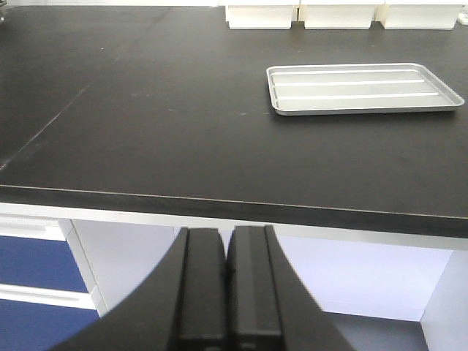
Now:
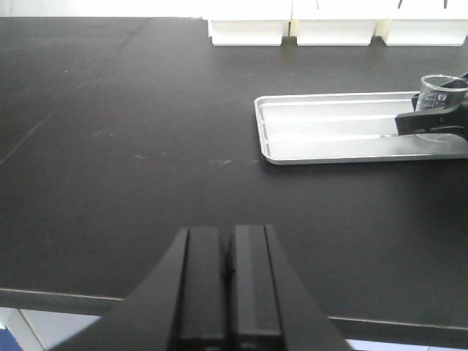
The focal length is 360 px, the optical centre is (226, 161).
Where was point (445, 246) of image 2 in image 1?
[415, 168]
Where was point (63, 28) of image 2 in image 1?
[94, 14]
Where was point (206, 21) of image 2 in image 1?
[223, 7]
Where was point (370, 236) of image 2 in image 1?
[356, 161]
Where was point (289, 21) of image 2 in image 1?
[297, 7]
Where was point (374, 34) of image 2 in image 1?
[374, 19]
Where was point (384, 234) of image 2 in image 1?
[367, 160]
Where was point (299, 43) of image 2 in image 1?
[306, 27]
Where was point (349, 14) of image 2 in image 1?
[352, 0]
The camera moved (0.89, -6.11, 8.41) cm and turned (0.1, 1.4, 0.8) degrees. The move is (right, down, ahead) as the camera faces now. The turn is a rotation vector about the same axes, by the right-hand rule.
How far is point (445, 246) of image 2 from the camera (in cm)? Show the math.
Match in image 1: (415, 168)
Lens distortion: small
Without the rotation = (415, 168) rotated by (-0.1, -1.4, -0.8) degrees = (404, 166)
Disparity in y = 166 - 246 = -80 px
Pixels from centre = 166 - 161 = 5 px
Depth = (focal length * move down - pixels from centre * move ahead) / disparity = (360 * (-6.11) - 5 * 8.41) / (-80) = (-2199.6 - 42.05) / (-80) = -2241.65 / (-80) = 28.0 cm
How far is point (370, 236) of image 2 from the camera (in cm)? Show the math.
Match in image 1: (356, 161)
Lens distortion: small
Without the rotation = (356, 161) rotated by (-0.1, -1.4, -0.8) degrees = (346, 160)
Disparity in y = 160 - 236 = -76 px
Pixels from centre = 160 - 161 = -1 px
Depth = (focal length * move down - pixels from centre * move ahead) / disparity = (360 * (-6.11) - (-1) * 8.41) / (-76) = (-2199.6 - (-8.41)) / (-76) = -2191.19 / (-76) = 28.8 cm
